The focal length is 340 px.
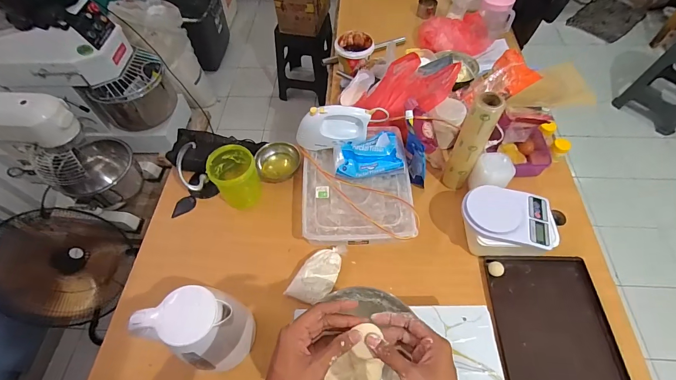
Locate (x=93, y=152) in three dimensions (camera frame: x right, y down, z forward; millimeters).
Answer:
(-1052, -162, 1448)

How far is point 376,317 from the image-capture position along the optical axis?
1.384 feet

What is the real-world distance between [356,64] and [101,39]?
3.533 feet

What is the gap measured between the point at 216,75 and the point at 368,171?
5.798 ft

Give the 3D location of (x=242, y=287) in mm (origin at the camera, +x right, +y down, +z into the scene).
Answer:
(-230, 234, 809)

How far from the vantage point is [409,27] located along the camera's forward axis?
138.3cm

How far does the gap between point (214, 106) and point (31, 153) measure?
0.968 metres

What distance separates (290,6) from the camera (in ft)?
5.572

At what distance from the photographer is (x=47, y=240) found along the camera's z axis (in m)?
1.188

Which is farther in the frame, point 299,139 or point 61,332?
point 61,332

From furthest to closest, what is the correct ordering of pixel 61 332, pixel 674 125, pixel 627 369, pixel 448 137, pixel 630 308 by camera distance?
pixel 674 125 > pixel 630 308 > pixel 61 332 > pixel 448 137 > pixel 627 369

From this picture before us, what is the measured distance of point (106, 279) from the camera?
1.414m

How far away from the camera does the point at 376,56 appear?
119.9 cm

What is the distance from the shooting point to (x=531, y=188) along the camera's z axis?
38.92 inches

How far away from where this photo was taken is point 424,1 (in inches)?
55.84

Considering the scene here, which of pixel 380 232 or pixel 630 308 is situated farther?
pixel 630 308

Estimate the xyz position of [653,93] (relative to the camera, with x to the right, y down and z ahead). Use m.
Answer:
(1.985, -0.609, 2.114)

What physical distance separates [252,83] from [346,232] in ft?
5.733

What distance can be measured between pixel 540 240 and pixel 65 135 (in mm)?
1557

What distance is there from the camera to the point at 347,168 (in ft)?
2.866

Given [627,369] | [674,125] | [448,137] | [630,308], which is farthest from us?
[674,125]

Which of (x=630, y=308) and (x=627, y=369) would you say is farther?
(x=630, y=308)

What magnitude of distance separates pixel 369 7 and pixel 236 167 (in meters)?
1.028
